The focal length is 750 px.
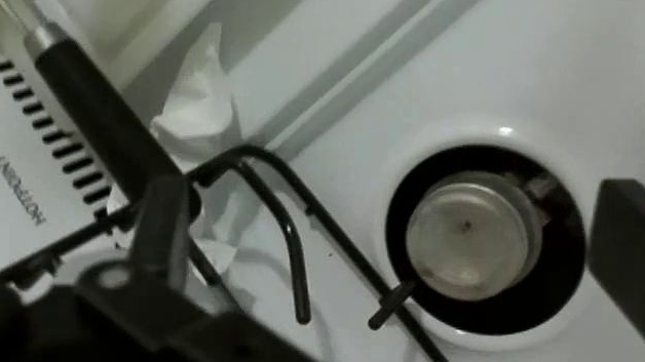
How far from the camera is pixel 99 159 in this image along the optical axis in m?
0.388

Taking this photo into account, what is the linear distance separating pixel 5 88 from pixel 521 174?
0.287m

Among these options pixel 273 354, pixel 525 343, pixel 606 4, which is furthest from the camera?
pixel 525 343

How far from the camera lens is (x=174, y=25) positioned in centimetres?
38.7

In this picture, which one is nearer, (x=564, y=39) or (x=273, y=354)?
(x=273, y=354)

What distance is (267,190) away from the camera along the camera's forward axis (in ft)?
1.211

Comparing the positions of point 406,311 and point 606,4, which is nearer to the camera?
point 606,4

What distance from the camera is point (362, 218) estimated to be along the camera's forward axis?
16.99 inches

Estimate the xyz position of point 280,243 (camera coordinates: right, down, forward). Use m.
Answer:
(-0.025, 0.036, 0.443)

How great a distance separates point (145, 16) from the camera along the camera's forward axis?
389mm

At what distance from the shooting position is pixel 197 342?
0.093 meters

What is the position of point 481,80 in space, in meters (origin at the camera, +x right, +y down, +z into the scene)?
(0.081, -0.053, 0.398)

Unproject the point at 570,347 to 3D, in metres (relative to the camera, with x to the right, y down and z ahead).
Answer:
(0.124, 0.083, 0.403)

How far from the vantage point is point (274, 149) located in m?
0.430

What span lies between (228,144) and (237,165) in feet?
0.156

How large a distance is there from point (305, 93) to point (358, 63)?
0.109 ft

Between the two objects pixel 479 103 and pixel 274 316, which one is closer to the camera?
pixel 479 103

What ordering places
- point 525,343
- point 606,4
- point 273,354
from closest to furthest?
point 273,354
point 606,4
point 525,343

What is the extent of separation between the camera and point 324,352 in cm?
44.1

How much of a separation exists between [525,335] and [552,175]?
84 millimetres

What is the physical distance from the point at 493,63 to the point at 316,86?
9.2 cm

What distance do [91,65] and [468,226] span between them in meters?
0.213

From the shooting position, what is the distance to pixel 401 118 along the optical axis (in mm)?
415
